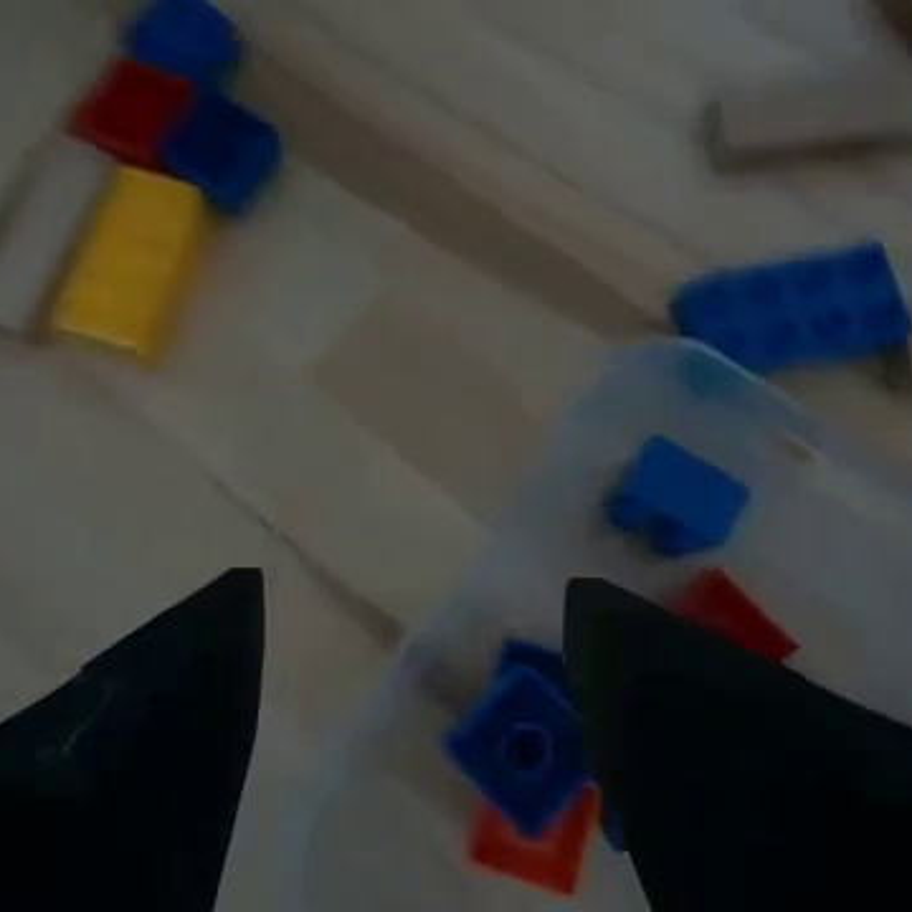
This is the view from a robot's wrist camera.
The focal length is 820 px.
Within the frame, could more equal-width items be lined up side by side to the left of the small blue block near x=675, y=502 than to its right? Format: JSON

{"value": "yes"}

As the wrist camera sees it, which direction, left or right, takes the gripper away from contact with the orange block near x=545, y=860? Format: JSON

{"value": "left"}

